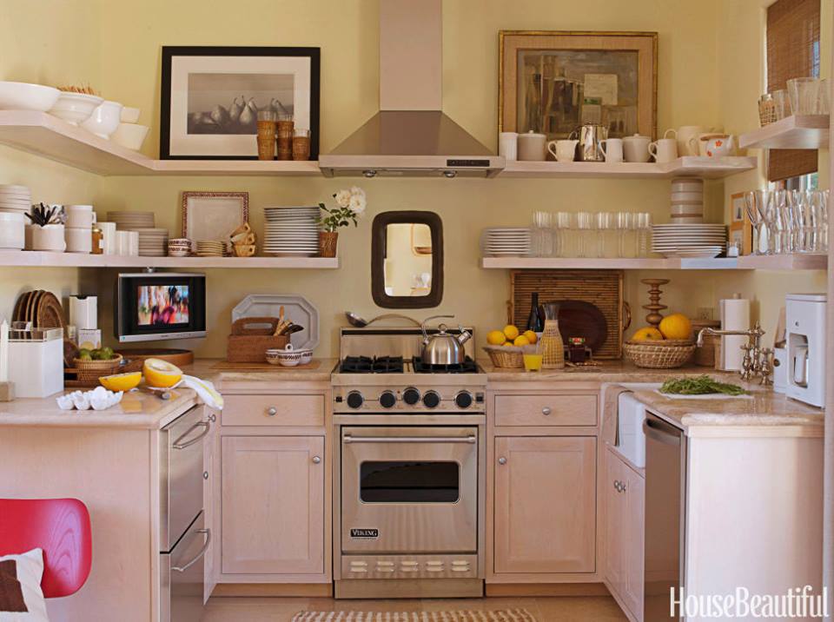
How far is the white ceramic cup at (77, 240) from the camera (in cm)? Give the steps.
Opposite edges: (65, 240), (92, 240)
True span ≈ 10.3 cm
Span in pixels = 92 - 65 = 27 px
Focal length ≈ 900 px
Depth = focal length × true span / span in pixels = 900 × 10.3 / 27 = 343.3 cm
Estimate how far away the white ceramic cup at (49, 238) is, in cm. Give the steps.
Opposite edges: (27, 238), (65, 238)
True span ≈ 13.5 cm
Span in pixels = 65 - 27 = 38 px
Depth = focal length × true span / span in pixels = 900 × 13.5 / 38 = 319.7 cm
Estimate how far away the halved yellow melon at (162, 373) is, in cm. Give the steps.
Opposite edges: (142, 373), (183, 373)
True span ≈ 14.7 cm
Span in pixels = 183 - 142 = 41 px
Depth = focal length × true span / span in pixels = 900 × 14.7 / 41 = 322.7 cm
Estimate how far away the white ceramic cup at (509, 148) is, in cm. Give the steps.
Opposite edges: (508, 131), (508, 160)
True span ≈ 13.9 cm
Span in pixels = 160 - 131 = 29 px
Depth = focal length × true span / span in pixels = 900 × 13.9 / 29 = 431.4 cm
